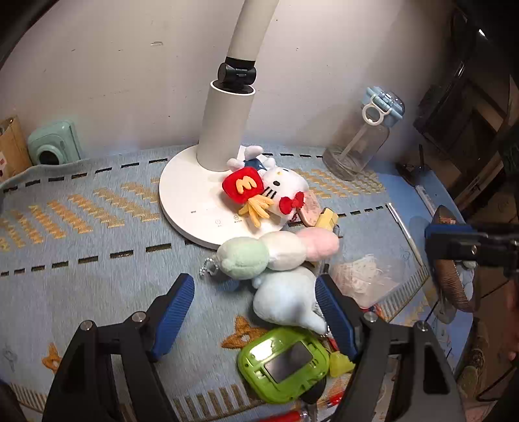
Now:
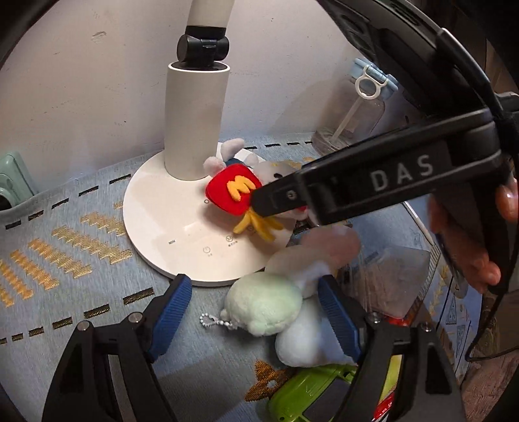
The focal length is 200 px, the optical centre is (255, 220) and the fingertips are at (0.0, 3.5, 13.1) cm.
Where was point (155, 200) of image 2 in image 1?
[186, 181]
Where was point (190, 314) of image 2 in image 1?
[195, 266]
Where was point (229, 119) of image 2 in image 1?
[253, 127]
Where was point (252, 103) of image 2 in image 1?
[273, 117]
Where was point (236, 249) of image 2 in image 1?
[239, 225]
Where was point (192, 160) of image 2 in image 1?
[218, 156]
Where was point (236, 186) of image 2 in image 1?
[242, 183]
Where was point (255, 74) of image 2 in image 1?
[279, 94]
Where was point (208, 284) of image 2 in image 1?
[214, 246]
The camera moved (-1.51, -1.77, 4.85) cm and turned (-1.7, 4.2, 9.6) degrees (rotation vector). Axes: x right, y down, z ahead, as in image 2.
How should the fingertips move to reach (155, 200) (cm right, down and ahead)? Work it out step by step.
Match in image 1: (186, 181)
Lens distortion: small
Without the rotation = (186, 181) rotated by (1.7, -4.2, -9.6) degrees = (162, 187)
Shift in y = 187 - 200 = -13 px
Pixels from centre = 187 - 220 = -33 px
Depth = (focal length * move down - pixels from centre * move ahead) / shift = (200 * (-1.77) - (-33) * 4.85) / (-13) = (-354 - (-160.05)) / (-13) = -193.95 / (-13) = 14.9 cm
Right of the camera: about -8.2 cm
Down from the camera: about -1.7 cm
From the fingertips = (right, down, depth) - fingertips = (-8.2, -1.7, 14.9) - (0.0, 3.5, 13.1) = (-8.2, -5.2, 1.8) cm
Is that point where the fingertips would close? no
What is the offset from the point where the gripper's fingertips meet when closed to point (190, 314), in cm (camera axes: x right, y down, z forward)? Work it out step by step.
Match in image 1: (195, 266)
Lens distortion: too large to triangulate
Depth: about 12.4 cm
Right of the camera: about -4.5 cm
Down from the camera: about 6.5 cm
From the fingertips = (right, down, depth) - fingertips = (-4.5, 6.5, 12.4) - (0.0, 3.5, 13.1) = (-4.5, 3.0, -0.7) cm
Is that point where the fingertips would close? no
